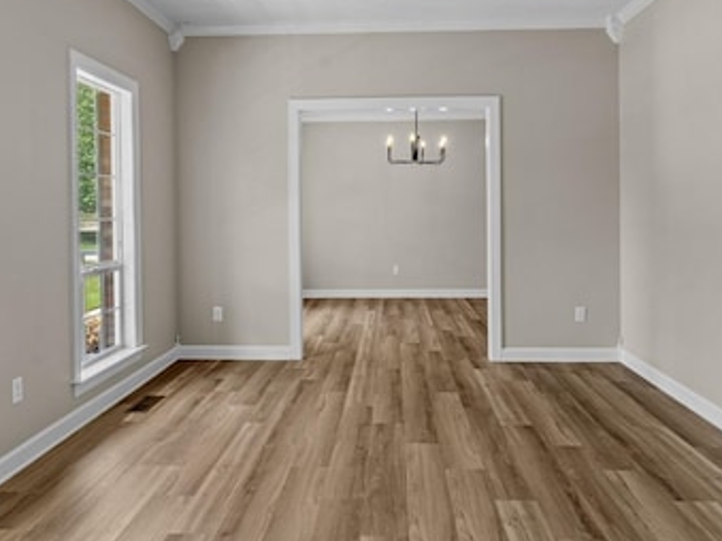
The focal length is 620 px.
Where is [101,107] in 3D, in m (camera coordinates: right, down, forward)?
(-1.79, -1.13, 4.20)

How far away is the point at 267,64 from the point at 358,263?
454cm

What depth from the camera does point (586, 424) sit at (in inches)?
145

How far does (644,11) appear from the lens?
440cm

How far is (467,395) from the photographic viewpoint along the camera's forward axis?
4.32 metres

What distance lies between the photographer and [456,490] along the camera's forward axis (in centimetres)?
284

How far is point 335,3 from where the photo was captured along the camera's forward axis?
4.47m

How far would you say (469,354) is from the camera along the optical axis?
18.2 feet

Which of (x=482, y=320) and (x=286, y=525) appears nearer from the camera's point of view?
(x=286, y=525)

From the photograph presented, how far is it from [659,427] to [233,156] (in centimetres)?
365

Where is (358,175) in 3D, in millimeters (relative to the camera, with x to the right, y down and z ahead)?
(-34, -1415, 9116)

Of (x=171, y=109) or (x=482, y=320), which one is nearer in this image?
(x=171, y=109)

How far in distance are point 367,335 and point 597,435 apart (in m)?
3.24

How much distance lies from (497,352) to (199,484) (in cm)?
295

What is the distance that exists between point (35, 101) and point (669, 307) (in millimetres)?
4043

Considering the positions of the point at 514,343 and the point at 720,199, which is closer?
the point at 720,199

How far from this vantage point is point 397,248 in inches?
362

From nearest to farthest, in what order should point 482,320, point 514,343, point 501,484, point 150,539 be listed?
point 150,539 < point 501,484 < point 514,343 < point 482,320

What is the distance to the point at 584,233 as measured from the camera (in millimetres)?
5081

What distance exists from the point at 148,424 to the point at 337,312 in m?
4.45

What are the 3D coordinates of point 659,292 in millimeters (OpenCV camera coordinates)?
(2069, 143, 4386)

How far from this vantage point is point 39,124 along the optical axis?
3.13 meters

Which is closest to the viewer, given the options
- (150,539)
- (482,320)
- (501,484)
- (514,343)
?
(150,539)
